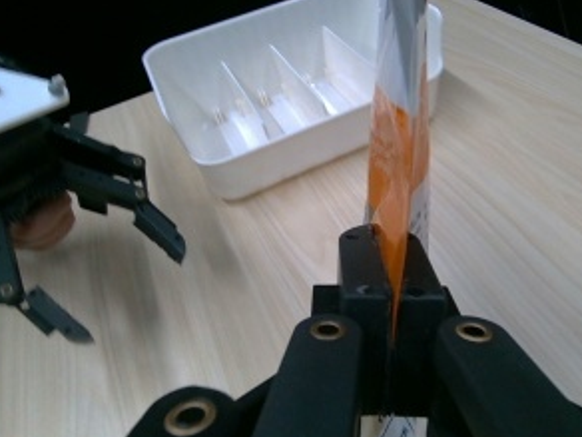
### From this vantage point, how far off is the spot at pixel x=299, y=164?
0.367m

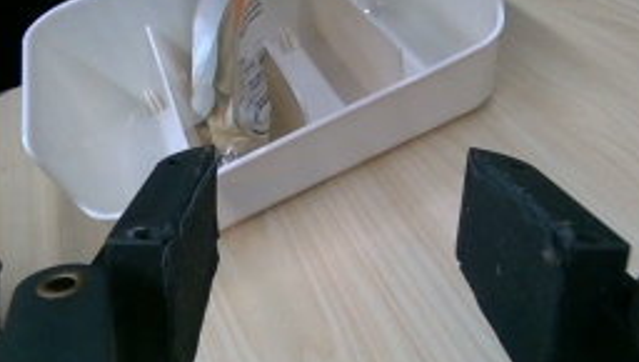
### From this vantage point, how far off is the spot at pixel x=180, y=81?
0.332m

